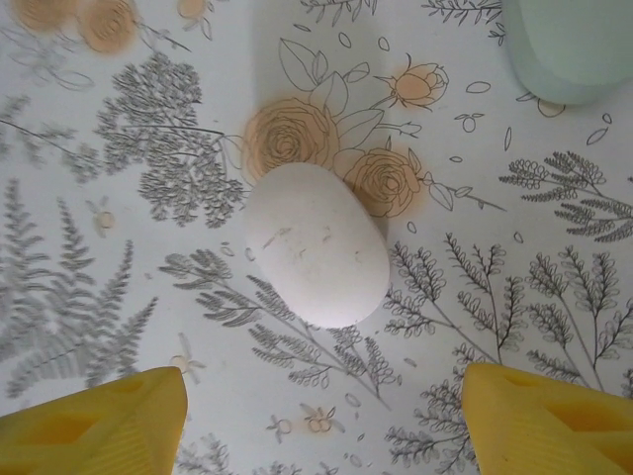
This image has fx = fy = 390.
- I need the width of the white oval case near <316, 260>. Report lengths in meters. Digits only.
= 0.041
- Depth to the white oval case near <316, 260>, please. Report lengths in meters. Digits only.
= 0.126
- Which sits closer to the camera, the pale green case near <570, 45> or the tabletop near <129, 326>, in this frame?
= pale green case
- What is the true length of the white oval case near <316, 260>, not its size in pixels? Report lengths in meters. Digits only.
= 0.058
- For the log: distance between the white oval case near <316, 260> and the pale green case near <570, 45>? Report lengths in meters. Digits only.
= 0.100
